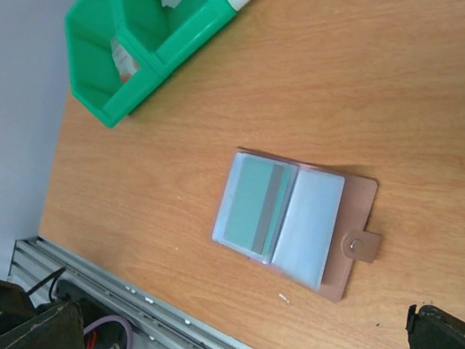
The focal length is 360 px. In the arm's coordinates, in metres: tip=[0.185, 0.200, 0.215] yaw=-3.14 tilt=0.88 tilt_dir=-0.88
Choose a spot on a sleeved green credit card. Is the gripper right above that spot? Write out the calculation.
Sleeved green credit card: pixel (258, 211)
Spot straight below the gripper: (419, 287)
Offset right in the image ≈ -0.133 m
Offset up in the image ≈ 0.067 m
Image right, in the arm's axes = (cos(yaw), sin(yaw)) = (cos(-3.14), sin(-3.14)) = (-1.000, -0.002)
Image up, in the arm's axes = (-sin(yaw), cos(yaw)) = (0.002, -1.000)
Move = offset right * image right + offset up * image up = -0.133 * (-1.000, -0.002) + 0.067 * (0.002, -1.000) = (0.133, -0.067) m
New position = tip + move = (0.185, 0.200) + (0.133, -0.067) = (0.318, 0.133) m
Distance to move = sqrt(0.133^2 + (-0.067)^2) = 0.149 m
Lined up (within 0.02 m)? 0.149 >= 0.02, so no
